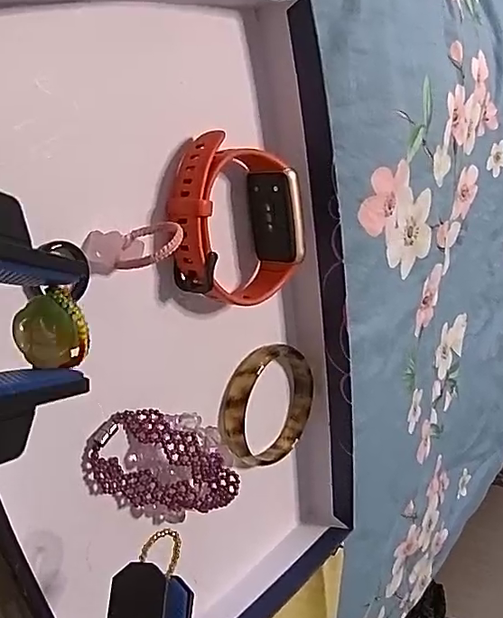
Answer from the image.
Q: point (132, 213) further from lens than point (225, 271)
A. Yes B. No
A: B. No
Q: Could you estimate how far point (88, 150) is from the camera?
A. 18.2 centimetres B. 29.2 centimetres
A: A. 18.2 centimetres
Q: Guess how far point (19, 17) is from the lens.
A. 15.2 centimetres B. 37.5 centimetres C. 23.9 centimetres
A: A. 15.2 centimetres
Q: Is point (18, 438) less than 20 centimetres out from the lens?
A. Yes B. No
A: A. Yes
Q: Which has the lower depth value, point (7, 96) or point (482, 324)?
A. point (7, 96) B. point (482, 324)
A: A. point (7, 96)
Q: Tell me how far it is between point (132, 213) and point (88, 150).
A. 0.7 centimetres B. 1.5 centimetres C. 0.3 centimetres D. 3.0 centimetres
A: D. 3.0 centimetres
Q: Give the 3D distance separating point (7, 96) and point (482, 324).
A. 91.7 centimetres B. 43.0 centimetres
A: A. 91.7 centimetres
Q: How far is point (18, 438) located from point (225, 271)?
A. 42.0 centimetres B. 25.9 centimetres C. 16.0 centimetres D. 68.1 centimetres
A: C. 16.0 centimetres
